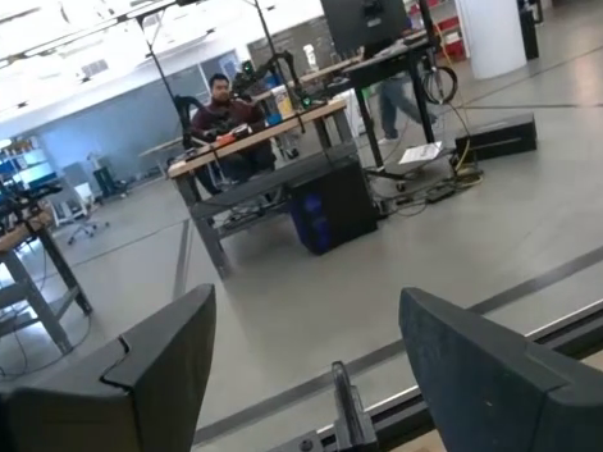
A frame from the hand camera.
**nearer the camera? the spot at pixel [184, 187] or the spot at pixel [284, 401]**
spot at pixel [284, 401]

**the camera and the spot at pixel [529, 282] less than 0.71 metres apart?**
no

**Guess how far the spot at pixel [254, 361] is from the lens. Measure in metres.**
1.6

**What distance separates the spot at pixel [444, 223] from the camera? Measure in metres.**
2.1

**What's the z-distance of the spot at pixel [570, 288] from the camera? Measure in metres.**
1.4

